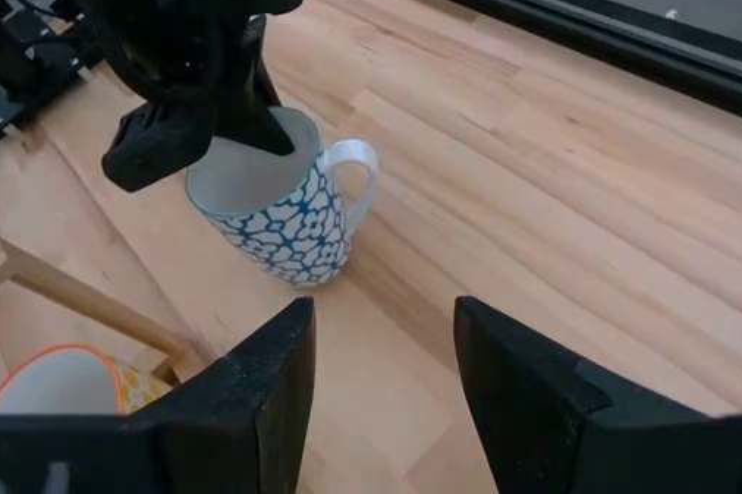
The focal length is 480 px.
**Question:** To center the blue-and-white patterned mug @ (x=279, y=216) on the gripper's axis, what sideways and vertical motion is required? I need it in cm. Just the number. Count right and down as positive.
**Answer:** [-4.8, 2.9]

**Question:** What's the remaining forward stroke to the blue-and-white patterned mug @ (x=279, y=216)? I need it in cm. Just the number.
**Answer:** 15.7

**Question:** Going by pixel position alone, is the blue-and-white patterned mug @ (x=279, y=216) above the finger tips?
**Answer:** yes

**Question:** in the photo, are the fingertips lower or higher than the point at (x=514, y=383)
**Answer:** higher

